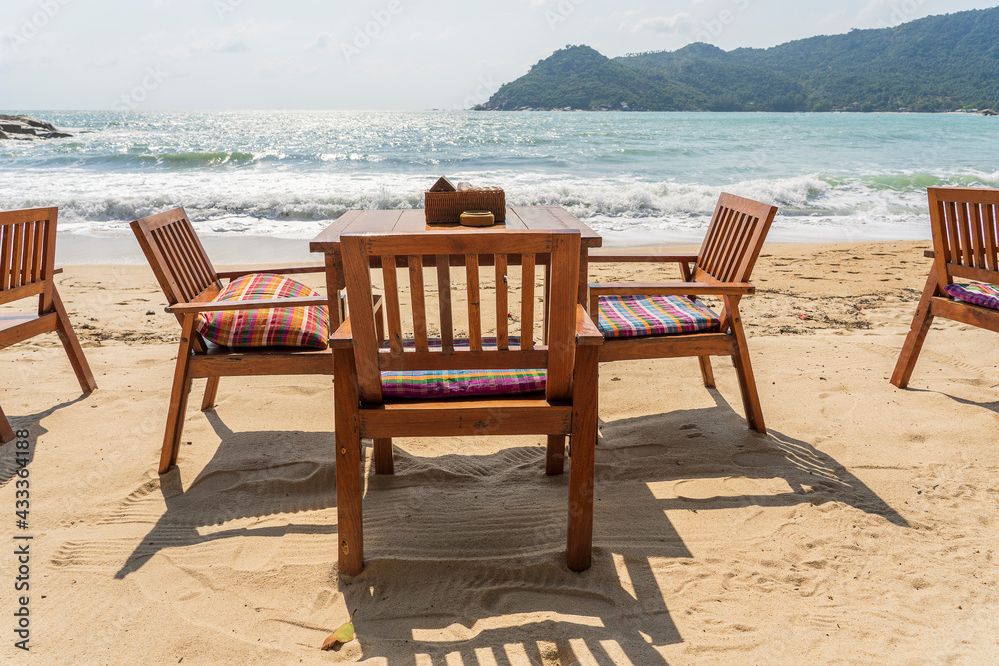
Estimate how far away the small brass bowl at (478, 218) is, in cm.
297.7
